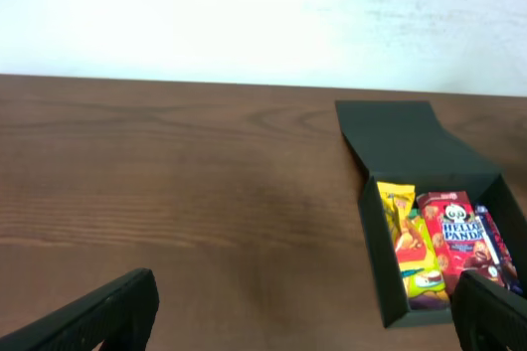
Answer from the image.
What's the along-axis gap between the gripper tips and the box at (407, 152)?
Approximately 39.9 cm.

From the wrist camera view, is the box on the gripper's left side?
no

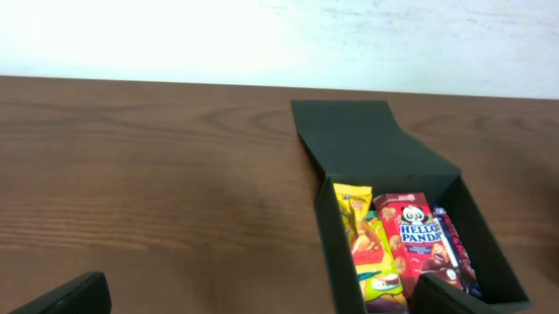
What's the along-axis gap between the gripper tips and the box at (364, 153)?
Approximately 39.9 cm.

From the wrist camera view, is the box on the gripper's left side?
no

